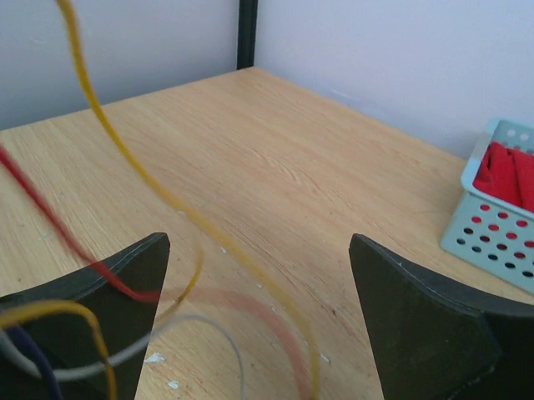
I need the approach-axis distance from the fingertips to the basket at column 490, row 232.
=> 8.9 centimeters along the approach axis.
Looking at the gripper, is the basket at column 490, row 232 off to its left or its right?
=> Right, as far as I can tell.
